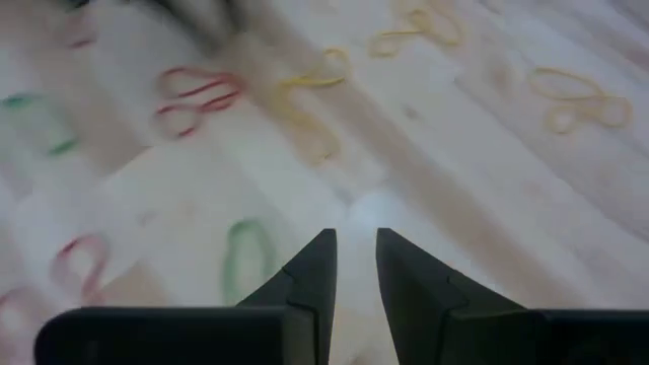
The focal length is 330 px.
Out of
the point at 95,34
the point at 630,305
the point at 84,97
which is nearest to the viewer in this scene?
the point at 630,305

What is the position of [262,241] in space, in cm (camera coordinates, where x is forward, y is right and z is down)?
(25.0, -4.8, 4.3)

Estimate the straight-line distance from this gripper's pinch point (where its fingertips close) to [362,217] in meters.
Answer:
0.151

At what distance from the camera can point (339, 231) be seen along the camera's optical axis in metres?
0.255

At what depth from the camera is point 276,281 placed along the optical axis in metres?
0.069

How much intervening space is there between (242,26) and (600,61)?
350 mm

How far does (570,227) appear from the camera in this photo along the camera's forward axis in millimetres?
260

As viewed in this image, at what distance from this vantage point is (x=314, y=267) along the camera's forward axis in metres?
0.076

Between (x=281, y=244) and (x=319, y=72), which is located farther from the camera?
(x=319, y=72)

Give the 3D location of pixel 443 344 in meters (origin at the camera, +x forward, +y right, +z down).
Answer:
(0.060, 0.022, 0.029)

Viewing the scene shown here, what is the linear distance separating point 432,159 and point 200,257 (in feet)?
0.657

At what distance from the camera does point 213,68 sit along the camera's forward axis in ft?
0.994

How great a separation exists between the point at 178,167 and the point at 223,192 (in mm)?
44

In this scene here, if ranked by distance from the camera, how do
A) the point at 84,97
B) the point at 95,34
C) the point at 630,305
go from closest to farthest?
the point at 630,305 < the point at 84,97 < the point at 95,34

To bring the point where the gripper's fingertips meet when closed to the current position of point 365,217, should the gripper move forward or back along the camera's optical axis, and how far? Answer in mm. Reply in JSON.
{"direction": "forward", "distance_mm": 150}

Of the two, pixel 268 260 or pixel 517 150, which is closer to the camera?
pixel 268 260

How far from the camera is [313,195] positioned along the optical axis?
26.4 cm

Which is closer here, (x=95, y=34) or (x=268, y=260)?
(x=268, y=260)

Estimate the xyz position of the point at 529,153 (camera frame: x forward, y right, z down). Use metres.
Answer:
(0.281, 0.175, -0.027)

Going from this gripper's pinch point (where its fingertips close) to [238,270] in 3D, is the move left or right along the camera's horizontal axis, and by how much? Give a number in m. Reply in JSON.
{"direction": "left", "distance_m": 0.075}

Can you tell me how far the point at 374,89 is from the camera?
0.299 meters

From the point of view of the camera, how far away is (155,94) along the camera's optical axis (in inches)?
11.47

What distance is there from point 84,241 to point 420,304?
10.57 inches

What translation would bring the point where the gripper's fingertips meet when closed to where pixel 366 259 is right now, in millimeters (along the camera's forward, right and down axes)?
(139, 20, 37)

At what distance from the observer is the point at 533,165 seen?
27.8 centimetres

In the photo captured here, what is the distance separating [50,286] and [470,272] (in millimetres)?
307

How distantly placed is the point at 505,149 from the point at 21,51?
1.467ft
